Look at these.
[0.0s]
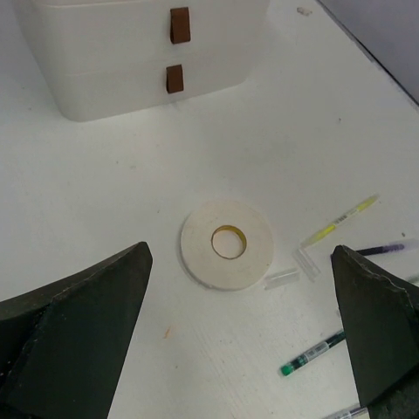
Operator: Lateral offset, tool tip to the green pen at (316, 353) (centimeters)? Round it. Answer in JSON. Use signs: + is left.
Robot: {"left_cm": -7}
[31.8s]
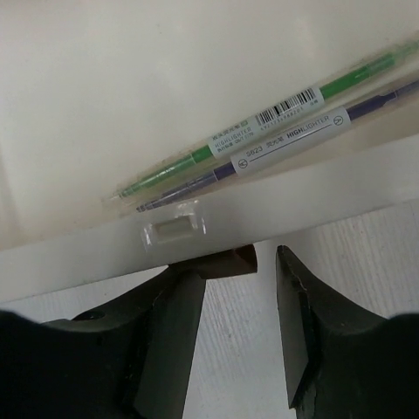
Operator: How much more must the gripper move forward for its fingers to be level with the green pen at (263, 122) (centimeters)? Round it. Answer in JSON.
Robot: {"answer_cm": 4}
